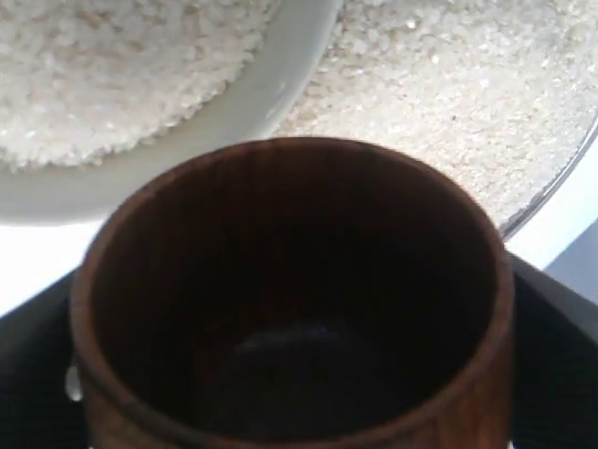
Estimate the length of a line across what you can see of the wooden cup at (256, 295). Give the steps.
Physical span ≈ 7.0 cm
Edge pixels: (72, 295), (512, 295)
Apparent span = 512 - 72 = 440 px
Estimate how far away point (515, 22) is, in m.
0.207
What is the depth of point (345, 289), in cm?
12.9
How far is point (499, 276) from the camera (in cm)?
8.9
